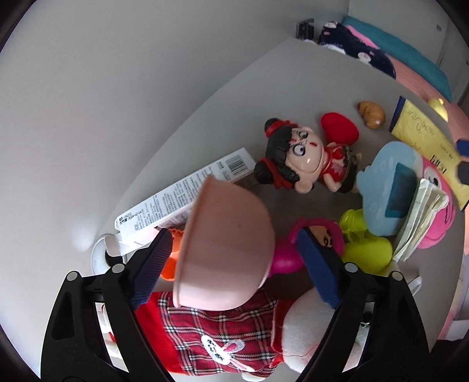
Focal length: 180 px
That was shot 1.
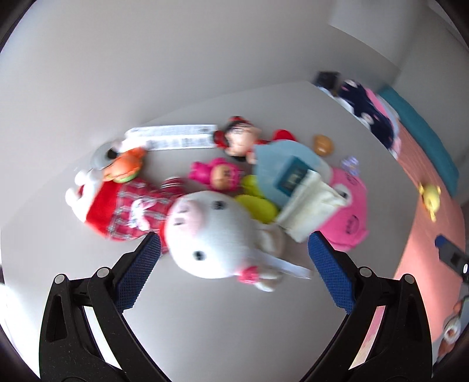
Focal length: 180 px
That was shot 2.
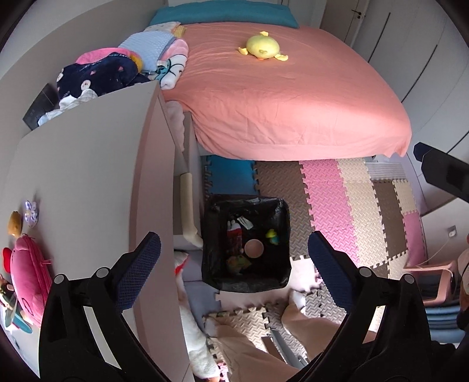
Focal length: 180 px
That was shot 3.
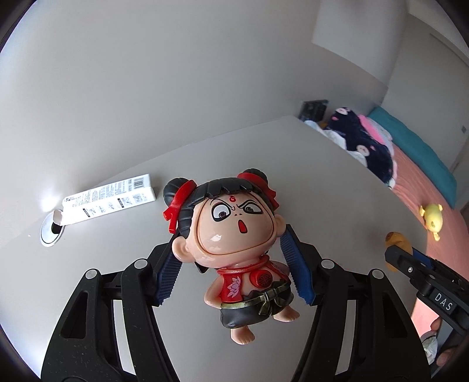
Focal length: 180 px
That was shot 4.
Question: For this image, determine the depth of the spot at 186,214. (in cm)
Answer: about 8.8 cm

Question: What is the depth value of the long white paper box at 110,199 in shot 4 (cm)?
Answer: about 18.7 cm

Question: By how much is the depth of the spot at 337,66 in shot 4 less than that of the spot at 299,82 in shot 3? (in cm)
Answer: 27.8 cm

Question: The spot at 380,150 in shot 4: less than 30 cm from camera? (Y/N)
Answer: N

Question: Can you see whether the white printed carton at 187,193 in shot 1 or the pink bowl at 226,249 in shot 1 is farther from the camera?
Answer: the white printed carton

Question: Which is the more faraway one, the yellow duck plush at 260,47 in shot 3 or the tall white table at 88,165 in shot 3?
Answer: the yellow duck plush

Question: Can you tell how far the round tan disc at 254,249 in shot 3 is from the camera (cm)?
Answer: about 79.9 cm

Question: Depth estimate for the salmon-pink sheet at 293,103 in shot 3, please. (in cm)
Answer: about 68.4 cm

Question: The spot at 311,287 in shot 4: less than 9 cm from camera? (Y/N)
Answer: Y

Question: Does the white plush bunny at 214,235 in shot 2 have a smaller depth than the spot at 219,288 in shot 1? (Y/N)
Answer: N

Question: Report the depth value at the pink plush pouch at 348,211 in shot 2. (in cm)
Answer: about 18.9 cm

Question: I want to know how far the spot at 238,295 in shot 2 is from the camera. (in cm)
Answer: about 18.0 cm

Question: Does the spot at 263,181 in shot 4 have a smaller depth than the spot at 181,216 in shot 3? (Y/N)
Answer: Y

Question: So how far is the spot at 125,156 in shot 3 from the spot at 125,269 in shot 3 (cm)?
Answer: about 16.3 cm

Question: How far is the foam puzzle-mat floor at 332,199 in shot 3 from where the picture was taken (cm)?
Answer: about 97.2 cm

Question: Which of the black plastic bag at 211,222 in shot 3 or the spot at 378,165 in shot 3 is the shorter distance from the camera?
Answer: the black plastic bag at 211,222 in shot 3

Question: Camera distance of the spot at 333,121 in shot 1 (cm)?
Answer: about 17.8 cm

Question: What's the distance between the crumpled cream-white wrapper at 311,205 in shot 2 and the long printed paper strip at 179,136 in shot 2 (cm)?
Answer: about 20.1 cm

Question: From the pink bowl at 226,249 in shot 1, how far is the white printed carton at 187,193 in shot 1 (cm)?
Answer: about 7.7 cm

